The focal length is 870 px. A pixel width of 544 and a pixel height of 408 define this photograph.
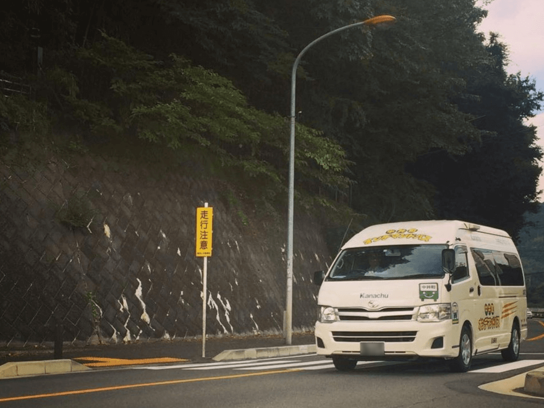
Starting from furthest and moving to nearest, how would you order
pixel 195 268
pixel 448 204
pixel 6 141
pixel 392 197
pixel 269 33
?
pixel 448 204 → pixel 392 197 → pixel 269 33 → pixel 195 268 → pixel 6 141

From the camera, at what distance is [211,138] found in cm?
2937

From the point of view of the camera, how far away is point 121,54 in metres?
25.4

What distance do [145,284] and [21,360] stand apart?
684 centimetres

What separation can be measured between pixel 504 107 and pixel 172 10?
29.8 metres

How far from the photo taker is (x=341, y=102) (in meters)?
36.6

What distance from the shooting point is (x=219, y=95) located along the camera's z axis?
26394 millimetres

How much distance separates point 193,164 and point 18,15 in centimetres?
713

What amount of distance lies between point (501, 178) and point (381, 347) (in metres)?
40.1

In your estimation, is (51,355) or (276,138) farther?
(276,138)

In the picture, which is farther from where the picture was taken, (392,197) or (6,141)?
(392,197)

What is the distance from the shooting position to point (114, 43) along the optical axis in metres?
25.4

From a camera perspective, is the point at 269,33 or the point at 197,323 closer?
the point at 197,323

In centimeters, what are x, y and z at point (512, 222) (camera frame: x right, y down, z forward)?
(1512, 118, 5430)

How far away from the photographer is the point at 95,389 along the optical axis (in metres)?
11.3

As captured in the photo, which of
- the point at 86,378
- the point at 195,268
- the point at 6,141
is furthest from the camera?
the point at 195,268

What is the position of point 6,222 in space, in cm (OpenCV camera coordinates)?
(-629, 43, 2062)

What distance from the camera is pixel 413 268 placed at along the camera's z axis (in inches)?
573

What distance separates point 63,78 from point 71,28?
2914 millimetres

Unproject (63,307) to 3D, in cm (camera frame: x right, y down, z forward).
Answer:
(-492, 244, 2051)

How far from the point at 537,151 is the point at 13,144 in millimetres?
40181

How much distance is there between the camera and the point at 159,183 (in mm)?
26414

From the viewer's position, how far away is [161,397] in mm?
10351
